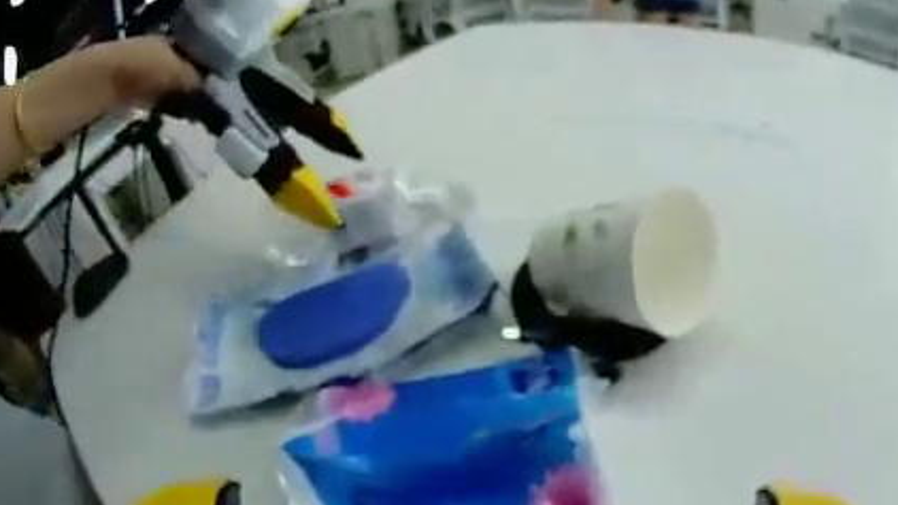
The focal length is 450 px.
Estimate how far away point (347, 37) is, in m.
3.32
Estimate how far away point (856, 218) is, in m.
0.27
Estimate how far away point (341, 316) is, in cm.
27.2
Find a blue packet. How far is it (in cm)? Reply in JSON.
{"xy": [445, 480], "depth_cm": 17.4}
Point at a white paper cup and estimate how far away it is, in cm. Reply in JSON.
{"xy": [633, 263], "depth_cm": 17.6}
